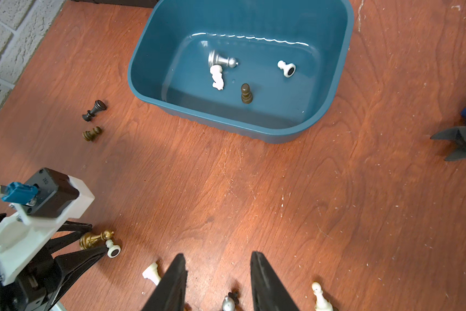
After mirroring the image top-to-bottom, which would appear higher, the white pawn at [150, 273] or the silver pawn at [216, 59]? the white pawn
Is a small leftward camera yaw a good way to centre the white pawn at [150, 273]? yes
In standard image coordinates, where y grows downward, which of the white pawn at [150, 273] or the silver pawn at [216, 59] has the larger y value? the white pawn
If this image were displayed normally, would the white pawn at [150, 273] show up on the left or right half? left
